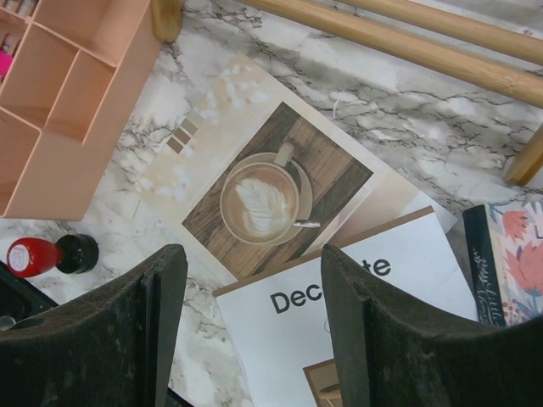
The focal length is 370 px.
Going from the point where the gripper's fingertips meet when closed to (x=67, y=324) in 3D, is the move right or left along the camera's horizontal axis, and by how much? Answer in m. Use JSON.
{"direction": "left", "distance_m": 0.032}

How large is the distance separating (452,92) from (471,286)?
0.551ft

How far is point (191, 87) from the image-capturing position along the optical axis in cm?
36.9

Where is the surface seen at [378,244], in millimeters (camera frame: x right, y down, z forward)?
(67, 26, 230)

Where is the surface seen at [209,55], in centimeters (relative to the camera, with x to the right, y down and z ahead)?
(-6.2, -14.8, 36.7)

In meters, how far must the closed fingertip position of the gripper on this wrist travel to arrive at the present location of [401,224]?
0.117

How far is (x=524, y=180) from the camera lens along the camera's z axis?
0.872 ft

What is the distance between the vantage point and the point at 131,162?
38.0cm

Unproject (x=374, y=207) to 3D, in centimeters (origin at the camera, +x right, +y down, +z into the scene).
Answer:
(7.6, 0.3, 27.3)

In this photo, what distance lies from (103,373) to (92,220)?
0.351 metres

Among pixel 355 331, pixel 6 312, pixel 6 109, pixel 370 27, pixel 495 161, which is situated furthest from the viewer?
pixel 6 312

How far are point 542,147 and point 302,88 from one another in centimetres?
19.1

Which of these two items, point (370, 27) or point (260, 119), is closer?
point (370, 27)

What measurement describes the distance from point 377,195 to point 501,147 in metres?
0.112

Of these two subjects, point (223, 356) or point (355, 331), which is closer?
point (355, 331)

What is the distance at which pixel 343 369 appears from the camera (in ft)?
0.348

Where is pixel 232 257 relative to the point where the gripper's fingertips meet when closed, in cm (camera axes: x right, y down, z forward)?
(-2.3, 2.4, 14.9)

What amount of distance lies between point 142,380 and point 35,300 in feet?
1.246

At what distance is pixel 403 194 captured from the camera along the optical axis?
0.268 meters

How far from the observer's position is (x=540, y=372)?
3.5cm

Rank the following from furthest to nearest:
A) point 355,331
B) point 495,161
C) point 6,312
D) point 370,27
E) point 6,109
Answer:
point 6,312, point 6,109, point 495,161, point 370,27, point 355,331

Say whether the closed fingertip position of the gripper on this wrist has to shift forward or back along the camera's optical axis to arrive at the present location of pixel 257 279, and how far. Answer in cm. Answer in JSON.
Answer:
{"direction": "forward", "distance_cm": 10.1}

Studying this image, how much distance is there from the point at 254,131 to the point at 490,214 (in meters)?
0.180

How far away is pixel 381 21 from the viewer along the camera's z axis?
1.069ft

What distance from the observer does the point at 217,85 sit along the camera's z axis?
314mm

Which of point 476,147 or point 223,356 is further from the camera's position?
point 223,356

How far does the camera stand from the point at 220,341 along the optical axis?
0.339 m
